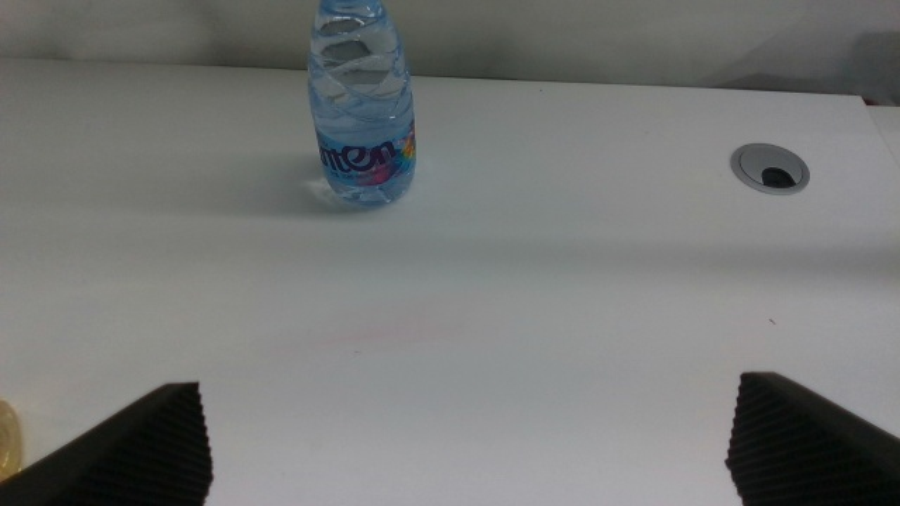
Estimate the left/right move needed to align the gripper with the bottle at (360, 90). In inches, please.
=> 2.4 in left
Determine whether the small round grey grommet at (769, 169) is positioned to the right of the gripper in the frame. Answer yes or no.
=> yes
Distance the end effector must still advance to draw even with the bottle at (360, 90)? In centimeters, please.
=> around 29.0 cm
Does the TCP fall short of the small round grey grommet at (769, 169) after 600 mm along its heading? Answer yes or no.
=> no
